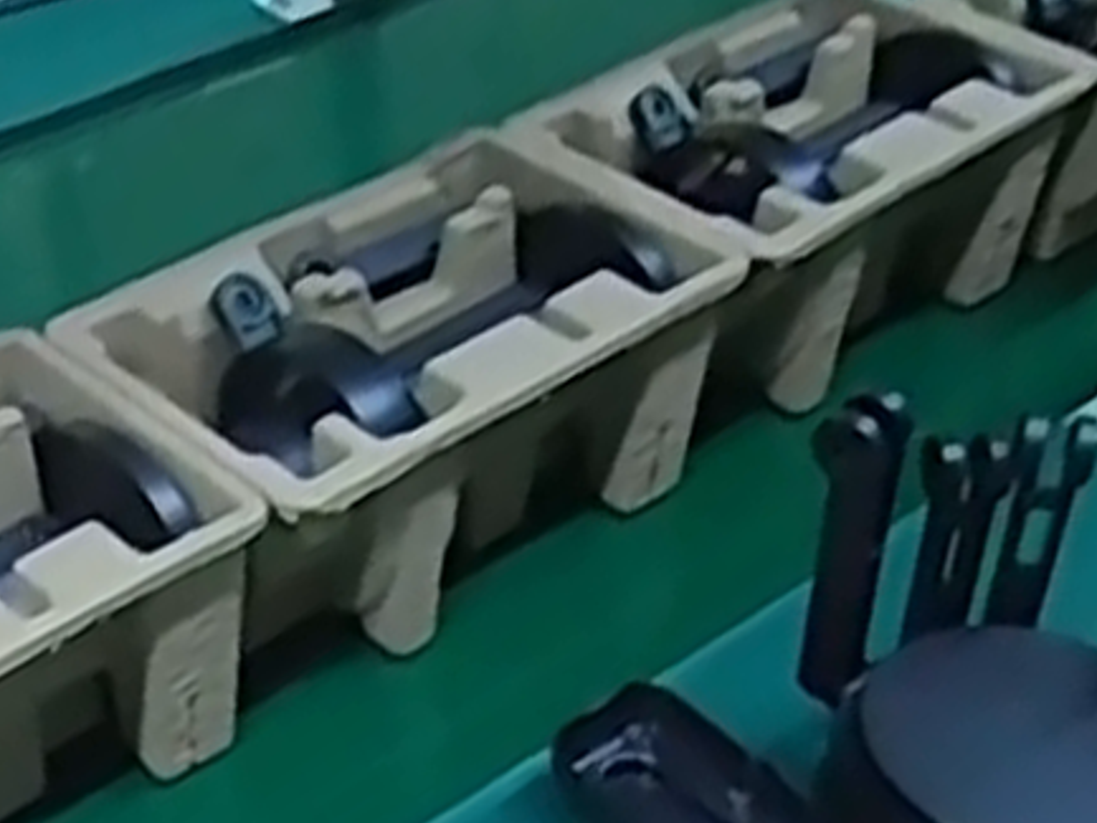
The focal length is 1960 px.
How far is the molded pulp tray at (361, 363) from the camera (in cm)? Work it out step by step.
Edges: (249, 577), (749, 260)
Real size ~ 22.4 cm
Apparent size = sqrt((749 - 249)**2 + (577 - 260)**2) = 592 px
Depth = focal length * real size / apparent size = 1960 * 22.4 / 592 = 74.2 cm
